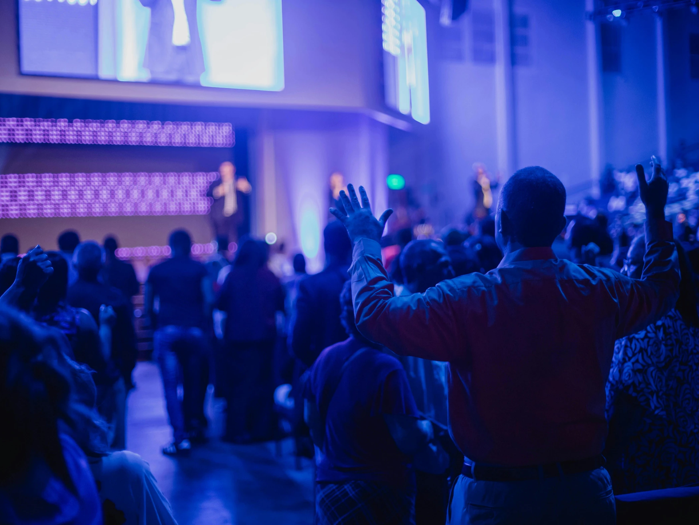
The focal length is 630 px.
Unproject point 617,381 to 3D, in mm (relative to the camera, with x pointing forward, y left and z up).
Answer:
(2129, -906, -401)

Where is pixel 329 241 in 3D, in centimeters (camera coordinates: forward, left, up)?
(368, 12, 13)

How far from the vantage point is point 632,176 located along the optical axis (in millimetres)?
16828

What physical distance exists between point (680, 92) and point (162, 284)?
67.5ft

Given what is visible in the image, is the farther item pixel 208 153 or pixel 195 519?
pixel 208 153

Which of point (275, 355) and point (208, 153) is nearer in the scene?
point (275, 355)

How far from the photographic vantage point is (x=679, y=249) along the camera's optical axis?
2.14 m

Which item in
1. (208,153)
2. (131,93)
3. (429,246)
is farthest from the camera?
(208,153)

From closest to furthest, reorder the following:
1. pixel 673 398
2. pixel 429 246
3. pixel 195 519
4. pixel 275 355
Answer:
1. pixel 673 398
2. pixel 429 246
3. pixel 195 519
4. pixel 275 355

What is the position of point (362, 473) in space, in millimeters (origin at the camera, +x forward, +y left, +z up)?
(2024, -41, -680)

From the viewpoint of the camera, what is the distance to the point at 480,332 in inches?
56.6

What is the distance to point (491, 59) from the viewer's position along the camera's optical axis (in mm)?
18048

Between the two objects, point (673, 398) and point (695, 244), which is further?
point (695, 244)

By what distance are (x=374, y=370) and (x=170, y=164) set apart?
1148 cm

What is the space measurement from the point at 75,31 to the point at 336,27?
4.35m

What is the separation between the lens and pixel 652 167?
1.67 metres

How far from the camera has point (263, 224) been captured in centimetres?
1161

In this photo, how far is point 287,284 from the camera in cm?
591

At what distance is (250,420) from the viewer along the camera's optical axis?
5059 mm

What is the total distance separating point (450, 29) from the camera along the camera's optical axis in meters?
17.4

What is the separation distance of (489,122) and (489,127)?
142 millimetres

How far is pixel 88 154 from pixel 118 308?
932 cm

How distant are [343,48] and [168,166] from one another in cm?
424
